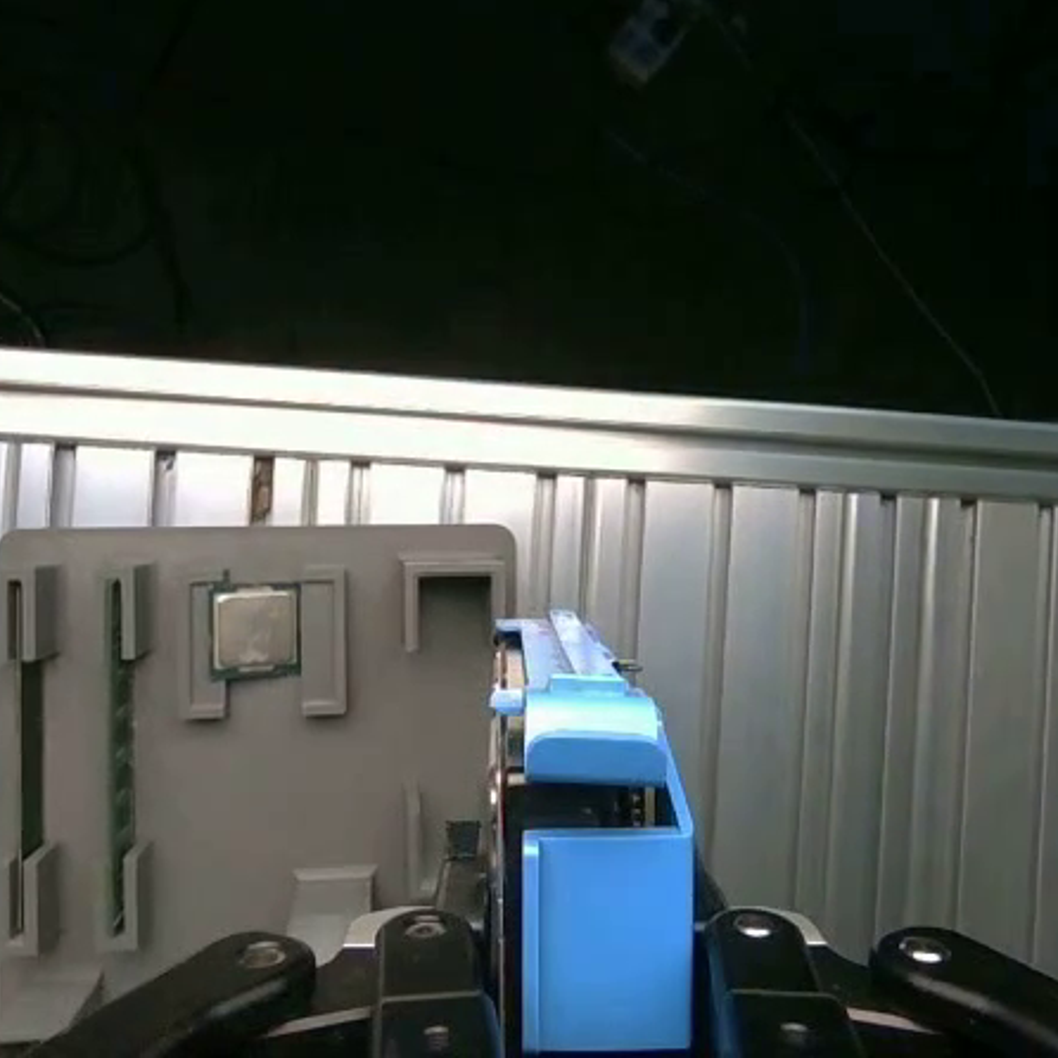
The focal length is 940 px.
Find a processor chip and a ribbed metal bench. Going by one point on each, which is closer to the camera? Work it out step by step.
Processor chip: at (252, 627), depth ≈ 37.1 cm
Ribbed metal bench: at (843, 634), depth ≈ 42.3 cm
Depths: 37.1 < 42.3
Closer to the camera: processor chip
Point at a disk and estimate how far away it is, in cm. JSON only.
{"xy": [601, 869], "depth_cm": 11.1}
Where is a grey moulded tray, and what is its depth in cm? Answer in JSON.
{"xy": [247, 869], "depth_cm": 37.8}
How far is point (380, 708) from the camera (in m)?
0.386
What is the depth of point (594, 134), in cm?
126.4
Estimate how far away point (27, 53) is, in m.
1.169
